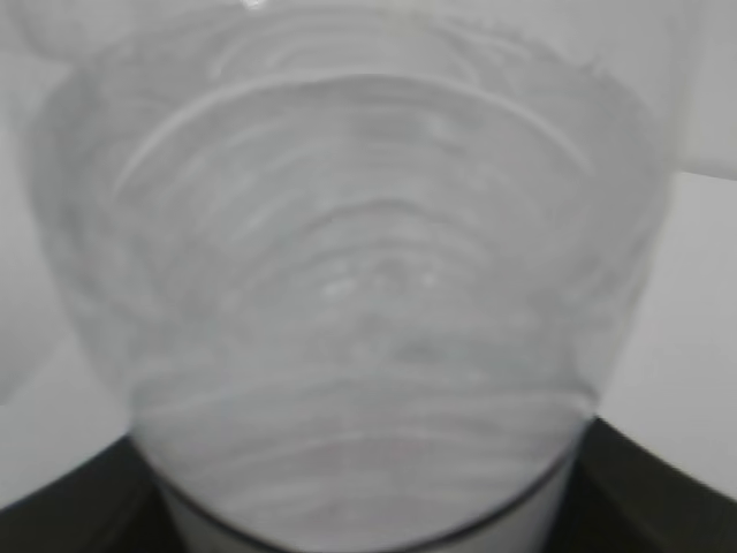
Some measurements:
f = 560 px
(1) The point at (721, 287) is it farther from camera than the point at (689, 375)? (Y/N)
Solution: Y.
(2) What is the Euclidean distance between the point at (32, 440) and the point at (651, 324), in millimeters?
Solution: Approx. 271 mm.
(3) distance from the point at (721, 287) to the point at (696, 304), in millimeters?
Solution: Approx. 23 mm.
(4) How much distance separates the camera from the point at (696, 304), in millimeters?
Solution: Approx. 285 mm.
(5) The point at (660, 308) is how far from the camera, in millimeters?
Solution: Approx. 282 mm.
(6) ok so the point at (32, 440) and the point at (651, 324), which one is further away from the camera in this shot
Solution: The point at (651, 324).
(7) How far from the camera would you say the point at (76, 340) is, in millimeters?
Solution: Approx. 251 mm.
